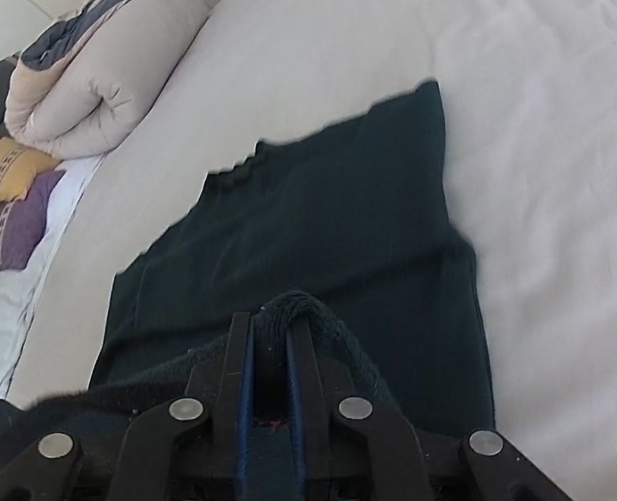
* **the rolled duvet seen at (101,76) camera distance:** 92 cm
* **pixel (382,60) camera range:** 41 cm
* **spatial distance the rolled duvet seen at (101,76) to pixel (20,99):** 30 cm
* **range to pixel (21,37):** 196 cm
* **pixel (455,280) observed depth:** 24 cm
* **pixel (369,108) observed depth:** 39 cm
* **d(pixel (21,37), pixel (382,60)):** 264 cm
